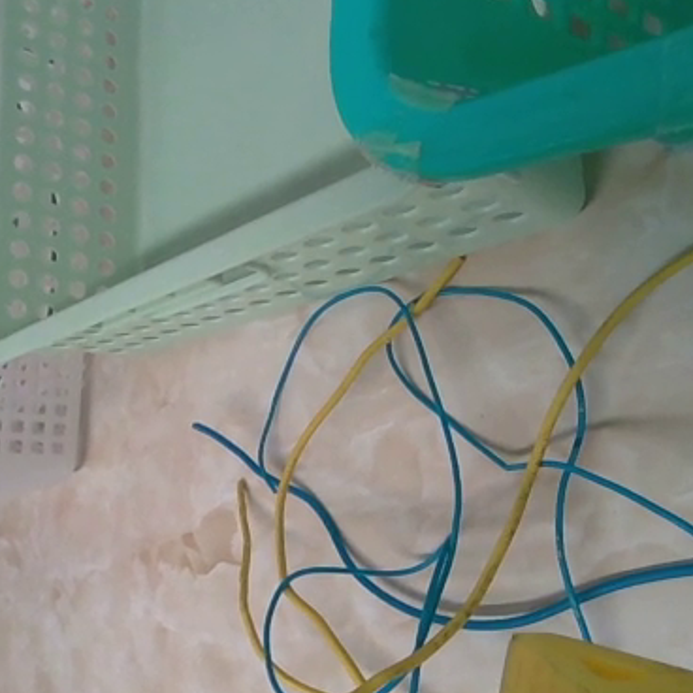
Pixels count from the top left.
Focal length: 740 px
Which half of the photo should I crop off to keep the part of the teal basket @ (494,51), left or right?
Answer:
left
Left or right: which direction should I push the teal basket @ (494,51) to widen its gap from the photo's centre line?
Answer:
right
